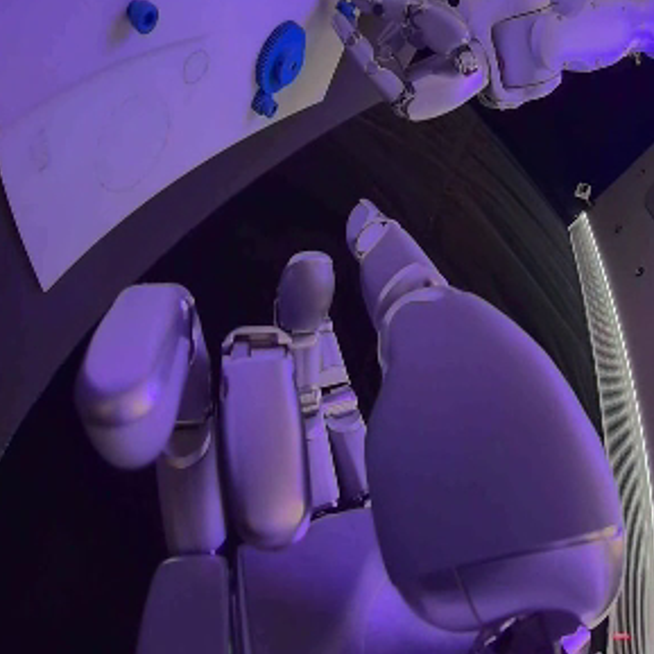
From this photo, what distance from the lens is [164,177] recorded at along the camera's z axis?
198 millimetres

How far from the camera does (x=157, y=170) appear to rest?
18.9cm

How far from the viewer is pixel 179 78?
0.161 m

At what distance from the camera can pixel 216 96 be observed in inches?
7.81

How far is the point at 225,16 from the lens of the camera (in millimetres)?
158

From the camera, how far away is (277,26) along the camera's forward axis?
20.2cm

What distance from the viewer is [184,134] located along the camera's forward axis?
0.194 m

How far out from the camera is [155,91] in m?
0.150

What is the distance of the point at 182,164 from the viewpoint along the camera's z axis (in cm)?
20.9
